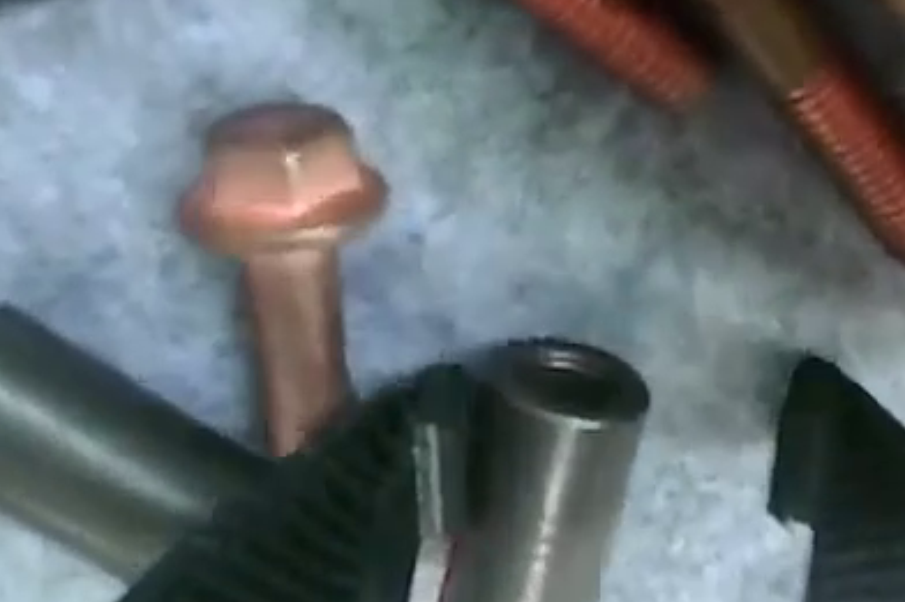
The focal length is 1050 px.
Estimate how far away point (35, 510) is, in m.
0.107
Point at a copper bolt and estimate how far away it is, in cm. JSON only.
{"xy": [287, 192], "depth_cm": 10.2}
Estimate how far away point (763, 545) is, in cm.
13.2
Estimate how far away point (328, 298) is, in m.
0.110
